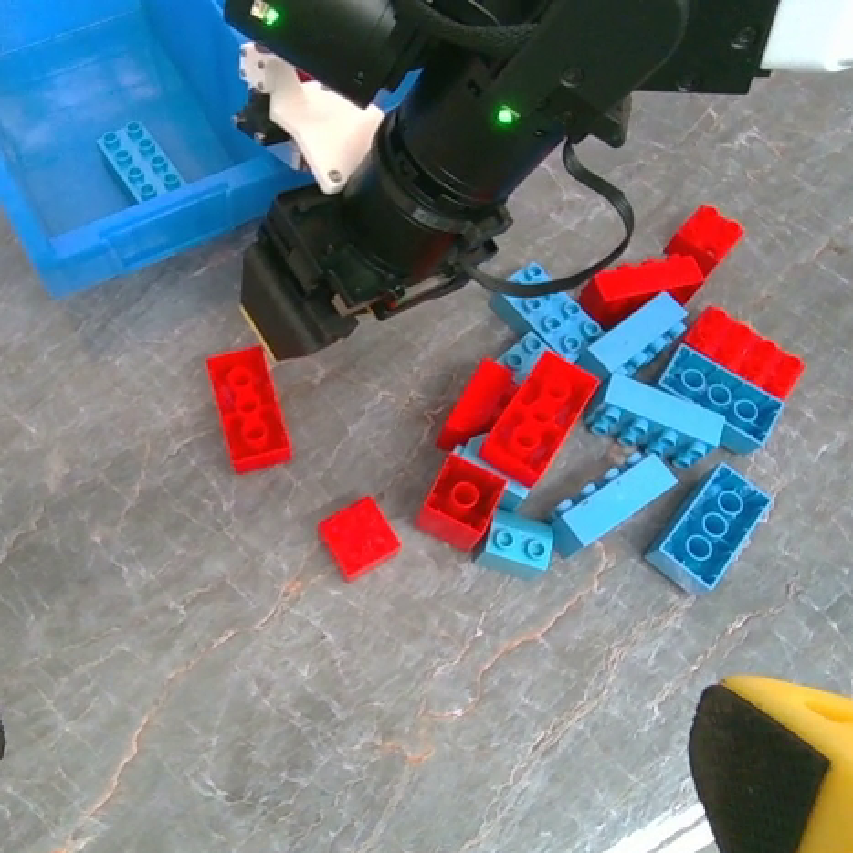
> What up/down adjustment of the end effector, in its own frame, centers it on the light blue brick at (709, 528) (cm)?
13.4 cm down
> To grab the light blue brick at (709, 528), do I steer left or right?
right
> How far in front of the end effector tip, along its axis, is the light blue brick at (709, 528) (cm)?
approximately 25.2 cm
